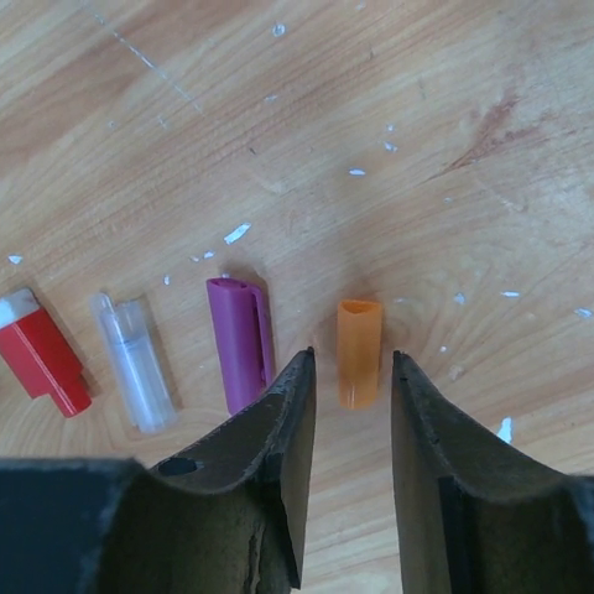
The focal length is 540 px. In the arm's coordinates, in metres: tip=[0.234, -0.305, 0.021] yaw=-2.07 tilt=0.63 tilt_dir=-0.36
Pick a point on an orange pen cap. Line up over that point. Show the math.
Orange pen cap: at (359, 321)
Going straight down, the gripper lands at: (356, 360)
Gap right in the image: about 0.001 m
Gap up in the image: about 0.012 m
Image right, in the arm's axes = (cos(yaw), sin(yaw)) = (cos(-2.07), sin(-2.07)) = (-0.479, -0.878)
Image up, in the arm's axes = (-sin(yaw), cos(yaw)) = (0.878, -0.479)
Move = gap right * image right + gap up * image up = 0.001 * (-0.479, -0.878) + 0.012 * (0.878, -0.479) = (0.010, -0.007) m
Target = tip + move = (0.234, -0.305) + (0.010, -0.007) = (0.244, -0.312) m
Distance to move = sqrt(0.010^2 + (-0.007)^2) = 0.012 m
Already lined up (within 0.02 m)? 0.012 < 0.02, so yes
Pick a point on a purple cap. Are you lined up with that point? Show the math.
Purple cap: at (239, 312)
Going straight down, the gripper lands at: (356, 360)
Gap right in the image: about -0.032 m
Gap up in the image: about 0.013 m
Image right, in the arm's axes = (cos(yaw), sin(yaw)) = (cos(-2.07), sin(-2.07)) = (-0.479, -0.878)
Image up, in the arm's axes = (-sin(yaw), cos(yaw)) = (0.878, -0.479)
Move = gap right * image right + gap up * image up = -0.032 * (-0.479, -0.878) + 0.013 * (0.878, -0.479) = (0.027, 0.022) m
Target = tip + move = (0.234, -0.305) + (0.027, 0.022) = (0.261, -0.283) m
Distance to move = sqrt(0.027^2 + 0.022^2) = 0.035 m
Lined up (within 0.02 m)? 0.035 >= 0.02, so no
